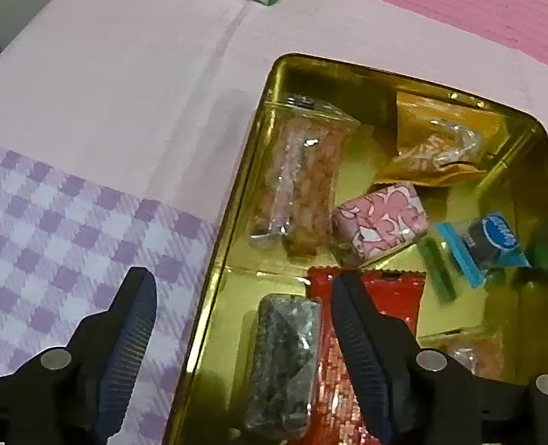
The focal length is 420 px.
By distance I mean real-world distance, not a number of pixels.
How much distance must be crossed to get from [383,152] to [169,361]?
177 mm

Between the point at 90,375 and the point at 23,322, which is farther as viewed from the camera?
the point at 23,322

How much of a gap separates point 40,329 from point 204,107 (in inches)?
6.73

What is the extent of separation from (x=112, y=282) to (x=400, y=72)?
250 mm

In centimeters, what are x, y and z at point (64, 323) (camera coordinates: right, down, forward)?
(-10.8, 5.6, 19.8)

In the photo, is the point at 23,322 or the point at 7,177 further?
the point at 7,177

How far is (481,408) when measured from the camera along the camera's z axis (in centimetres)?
7.2

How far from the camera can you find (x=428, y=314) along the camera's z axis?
0.720 ft

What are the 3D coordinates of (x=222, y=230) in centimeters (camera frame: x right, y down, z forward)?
(-2.2, 0.4, 17.8)

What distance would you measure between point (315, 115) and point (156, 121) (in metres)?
0.102

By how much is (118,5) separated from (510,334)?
0.382 metres

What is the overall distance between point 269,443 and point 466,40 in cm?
34.9

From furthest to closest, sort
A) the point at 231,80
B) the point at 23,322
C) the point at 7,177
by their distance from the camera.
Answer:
1. the point at 231,80
2. the point at 7,177
3. the point at 23,322

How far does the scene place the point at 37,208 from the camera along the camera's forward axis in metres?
0.223

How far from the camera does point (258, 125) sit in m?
0.203

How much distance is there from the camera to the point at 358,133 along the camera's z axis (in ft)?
0.860

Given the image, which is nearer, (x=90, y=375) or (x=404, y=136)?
(x=90, y=375)

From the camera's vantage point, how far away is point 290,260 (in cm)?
22.1

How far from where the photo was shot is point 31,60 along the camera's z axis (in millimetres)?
273

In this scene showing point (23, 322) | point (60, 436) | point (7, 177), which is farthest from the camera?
point (7, 177)

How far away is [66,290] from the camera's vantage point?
206mm

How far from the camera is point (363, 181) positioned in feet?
0.821

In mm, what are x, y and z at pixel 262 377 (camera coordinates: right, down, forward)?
(-4, 65, 168)
